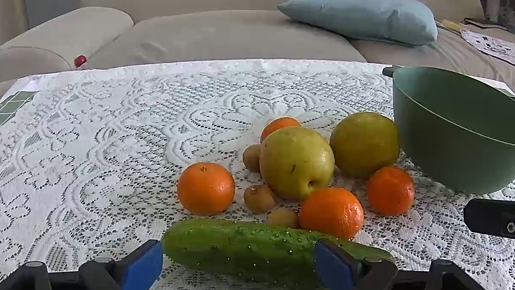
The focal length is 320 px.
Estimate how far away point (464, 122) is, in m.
0.36
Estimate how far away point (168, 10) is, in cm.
117.6
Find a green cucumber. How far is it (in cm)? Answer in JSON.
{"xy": [258, 252], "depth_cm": 19.2}
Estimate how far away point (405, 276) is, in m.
0.09
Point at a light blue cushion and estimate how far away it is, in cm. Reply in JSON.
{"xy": [367, 14], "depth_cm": 72.5}
